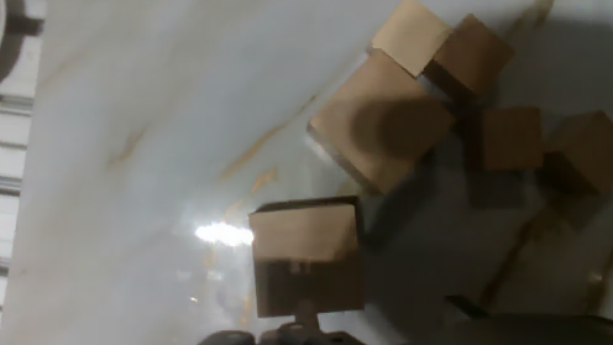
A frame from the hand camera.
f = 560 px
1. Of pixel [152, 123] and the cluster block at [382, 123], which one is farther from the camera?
pixel [152, 123]
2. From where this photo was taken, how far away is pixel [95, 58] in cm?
30.8
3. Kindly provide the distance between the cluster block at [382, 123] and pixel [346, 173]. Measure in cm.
5.4
